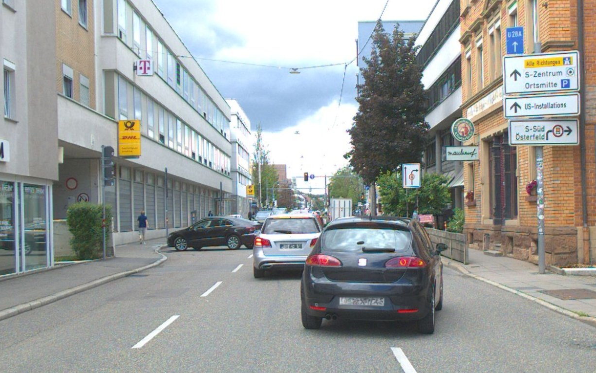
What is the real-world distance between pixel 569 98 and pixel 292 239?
7.27 meters

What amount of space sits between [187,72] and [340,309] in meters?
53.3

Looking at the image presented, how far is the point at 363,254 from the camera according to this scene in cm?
949

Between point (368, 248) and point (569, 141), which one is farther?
point (569, 141)

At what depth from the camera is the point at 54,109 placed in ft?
79.3

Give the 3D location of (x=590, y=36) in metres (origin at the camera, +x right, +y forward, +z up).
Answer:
(7.11, 18.93, 3.45)

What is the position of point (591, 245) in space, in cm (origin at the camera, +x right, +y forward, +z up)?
(713, 1880, -135)

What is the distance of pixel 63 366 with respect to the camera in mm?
8514

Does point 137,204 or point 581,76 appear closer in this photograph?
point 581,76

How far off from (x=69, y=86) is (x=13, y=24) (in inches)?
536

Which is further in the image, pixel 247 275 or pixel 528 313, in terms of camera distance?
pixel 247 275

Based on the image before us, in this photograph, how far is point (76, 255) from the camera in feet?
95.1

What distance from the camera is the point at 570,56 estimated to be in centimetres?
1842

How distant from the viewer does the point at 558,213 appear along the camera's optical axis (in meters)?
19.1

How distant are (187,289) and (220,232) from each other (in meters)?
17.8

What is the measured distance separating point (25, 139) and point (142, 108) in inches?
910

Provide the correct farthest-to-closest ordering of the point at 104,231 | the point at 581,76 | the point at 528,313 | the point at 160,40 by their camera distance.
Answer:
the point at 160,40
the point at 104,231
the point at 581,76
the point at 528,313

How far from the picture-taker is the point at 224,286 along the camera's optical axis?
17.2 meters

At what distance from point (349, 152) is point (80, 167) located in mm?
33711

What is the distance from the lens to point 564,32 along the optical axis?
18.9 m

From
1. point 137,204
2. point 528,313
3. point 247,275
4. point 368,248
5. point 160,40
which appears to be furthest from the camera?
point 160,40

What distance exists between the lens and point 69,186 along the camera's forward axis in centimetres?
3775

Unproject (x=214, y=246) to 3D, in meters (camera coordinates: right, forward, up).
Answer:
(-3.67, 35.03, -2.53)
